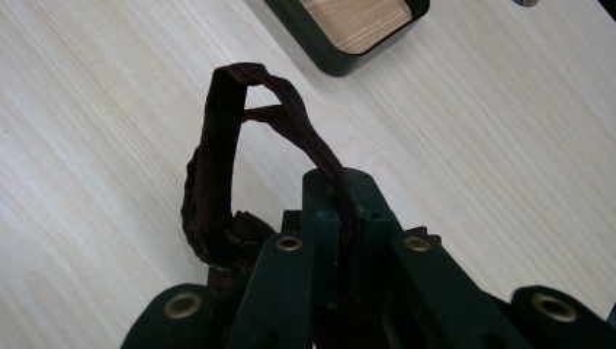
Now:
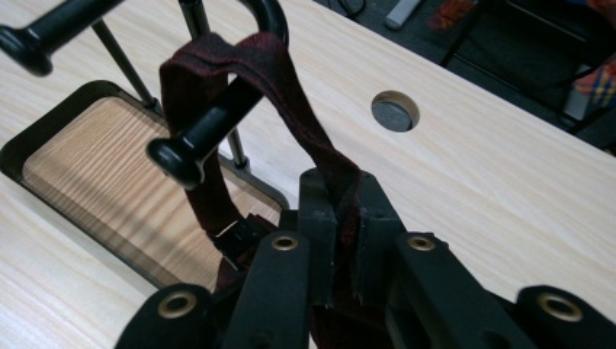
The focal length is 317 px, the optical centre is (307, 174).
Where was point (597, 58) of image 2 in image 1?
out of view
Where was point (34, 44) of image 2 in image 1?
moved
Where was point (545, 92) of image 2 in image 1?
hidden
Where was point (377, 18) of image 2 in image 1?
out of view
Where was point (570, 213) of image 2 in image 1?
out of view
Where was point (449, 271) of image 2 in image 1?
on the gripper
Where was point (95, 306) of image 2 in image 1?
[224, 23]
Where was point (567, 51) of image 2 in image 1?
out of view
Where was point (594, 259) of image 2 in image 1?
out of view
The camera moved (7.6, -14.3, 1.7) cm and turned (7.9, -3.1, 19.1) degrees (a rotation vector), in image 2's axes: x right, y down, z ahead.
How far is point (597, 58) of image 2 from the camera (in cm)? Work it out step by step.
Match in image 1: out of view, so can't triangulate
Depth ~ 75.6 cm
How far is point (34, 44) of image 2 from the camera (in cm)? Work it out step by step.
Match in image 1: it moved, so can't triangulate
Depth ~ 7.2 cm
